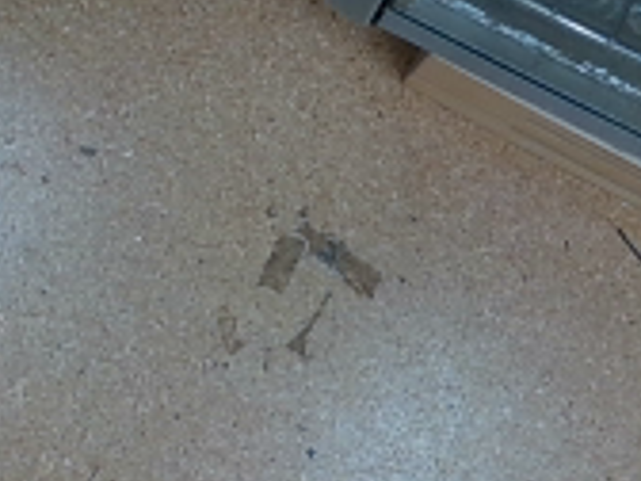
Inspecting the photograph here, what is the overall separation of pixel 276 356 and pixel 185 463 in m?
0.06

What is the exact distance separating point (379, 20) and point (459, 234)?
0.367 ft

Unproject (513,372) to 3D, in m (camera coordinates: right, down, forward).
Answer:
(0.078, 0.054, 0.475)

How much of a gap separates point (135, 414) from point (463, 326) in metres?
0.14

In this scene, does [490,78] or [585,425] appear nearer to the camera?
[490,78]

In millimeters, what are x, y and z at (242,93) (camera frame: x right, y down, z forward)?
(-31, -58, 468)

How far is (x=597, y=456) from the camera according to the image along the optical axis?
0.48 metres

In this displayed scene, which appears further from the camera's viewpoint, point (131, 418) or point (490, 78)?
point (131, 418)

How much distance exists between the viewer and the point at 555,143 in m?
0.45

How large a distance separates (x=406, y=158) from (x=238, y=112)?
7.0cm

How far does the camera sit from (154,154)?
46.5 centimetres

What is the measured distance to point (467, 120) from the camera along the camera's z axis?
475mm

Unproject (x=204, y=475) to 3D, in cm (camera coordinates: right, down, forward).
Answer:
(-4.7, 9.5, 46.5)

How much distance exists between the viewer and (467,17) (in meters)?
0.39

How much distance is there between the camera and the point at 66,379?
0.46 metres

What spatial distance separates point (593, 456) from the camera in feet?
1.57

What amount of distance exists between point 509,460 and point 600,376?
0.166 feet

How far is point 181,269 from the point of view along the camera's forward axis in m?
0.47

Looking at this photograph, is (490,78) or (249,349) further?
(249,349)

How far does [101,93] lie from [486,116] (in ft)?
0.50

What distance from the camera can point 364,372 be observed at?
0.47 meters
